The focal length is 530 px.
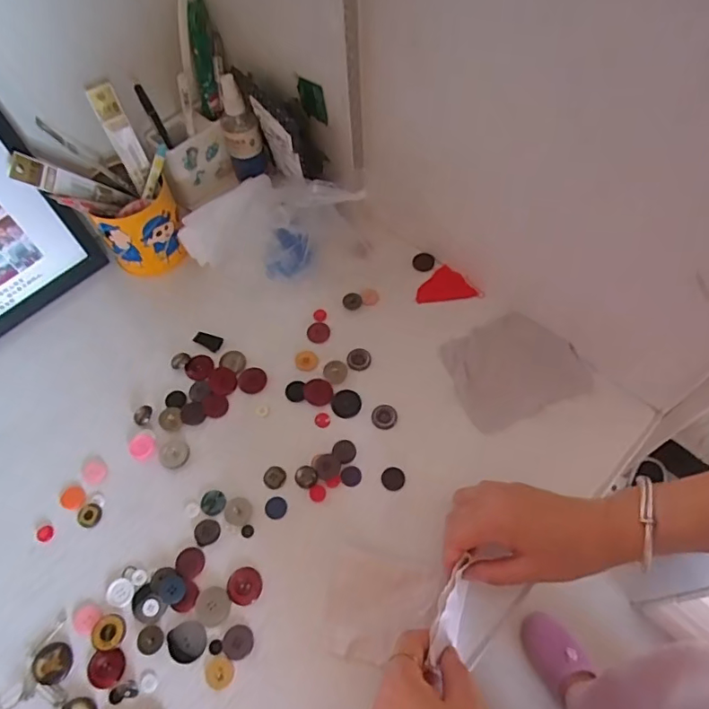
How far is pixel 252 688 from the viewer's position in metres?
0.406

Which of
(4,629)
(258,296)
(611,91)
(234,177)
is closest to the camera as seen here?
(611,91)

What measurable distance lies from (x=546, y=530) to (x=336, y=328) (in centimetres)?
28.5

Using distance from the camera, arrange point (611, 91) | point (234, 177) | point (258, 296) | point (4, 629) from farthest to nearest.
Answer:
point (234, 177) → point (258, 296) → point (4, 629) → point (611, 91)

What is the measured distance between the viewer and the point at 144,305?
0.604 m

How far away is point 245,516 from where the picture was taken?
0.468m

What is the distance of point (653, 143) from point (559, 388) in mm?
223

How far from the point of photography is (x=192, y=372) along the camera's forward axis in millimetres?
543

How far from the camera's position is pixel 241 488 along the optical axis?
1.575 ft

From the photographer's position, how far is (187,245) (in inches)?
23.21

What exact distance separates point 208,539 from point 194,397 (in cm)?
14.2

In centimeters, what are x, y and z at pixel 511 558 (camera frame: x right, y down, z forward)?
(11.5, 15.0, 39.1)

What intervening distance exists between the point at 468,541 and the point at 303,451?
0.566ft

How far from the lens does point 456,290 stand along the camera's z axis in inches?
22.75

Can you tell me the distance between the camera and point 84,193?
1.800ft

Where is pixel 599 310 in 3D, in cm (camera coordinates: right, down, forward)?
(23.4, -4.1, 50.5)

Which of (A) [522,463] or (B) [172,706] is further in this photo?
(A) [522,463]

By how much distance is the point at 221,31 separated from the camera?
58.3cm

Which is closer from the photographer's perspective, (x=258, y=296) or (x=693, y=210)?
(x=693, y=210)

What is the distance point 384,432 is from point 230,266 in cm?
25.2

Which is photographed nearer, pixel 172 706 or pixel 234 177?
pixel 172 706

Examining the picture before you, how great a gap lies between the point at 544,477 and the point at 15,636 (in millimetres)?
464

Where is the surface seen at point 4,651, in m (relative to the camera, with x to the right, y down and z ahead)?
(-0.282, 0.239, 0.427)
